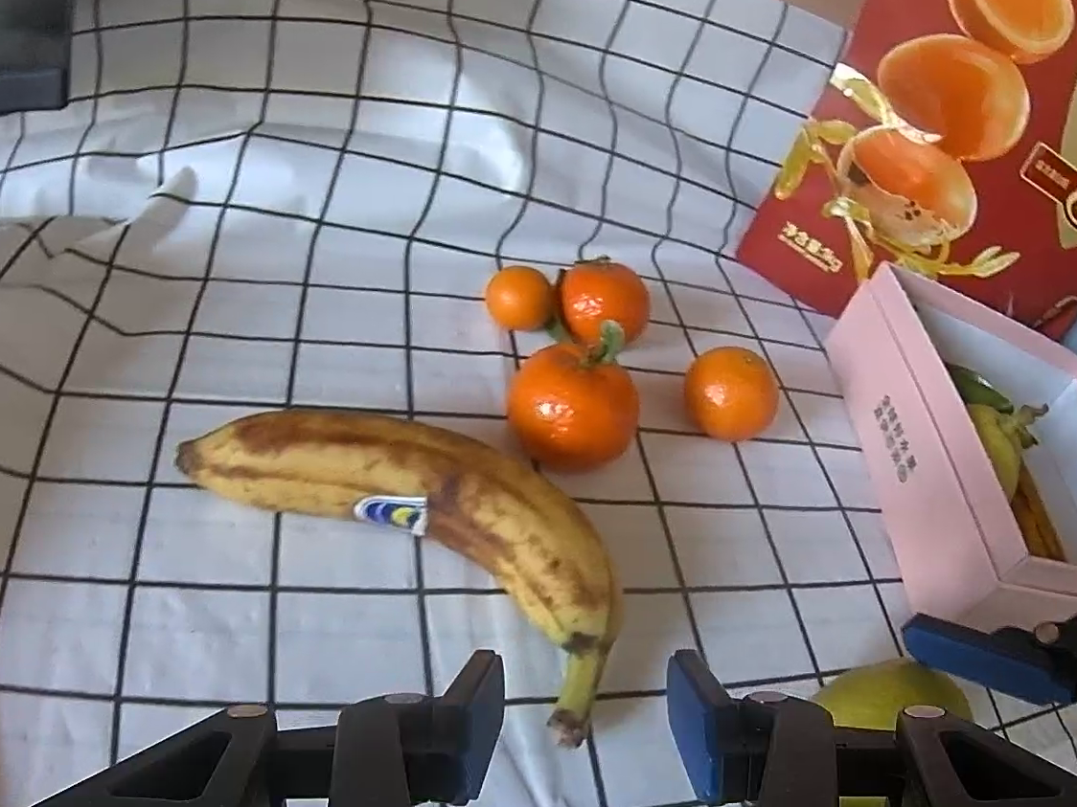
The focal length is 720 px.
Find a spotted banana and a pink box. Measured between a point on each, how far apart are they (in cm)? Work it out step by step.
Spotted banana: pixel (426, 492), depth ≈ 21.6 cm
Pink box: pixel (896, 456), depth ≈ 31.8 cm
Offset across the image ≈ 19.8 cm
Depth offset = 31.8 − 21.6 = 10.2 cm
Straight-line distance = √(offset across the image² + depth offset²) = √(19.8² + 10.2²) = 22.3 cm
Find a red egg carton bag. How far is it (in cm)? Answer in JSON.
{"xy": [1010, 82], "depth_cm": 29.1}
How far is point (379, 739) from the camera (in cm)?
8.5
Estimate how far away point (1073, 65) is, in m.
0.273
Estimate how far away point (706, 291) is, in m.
0.397
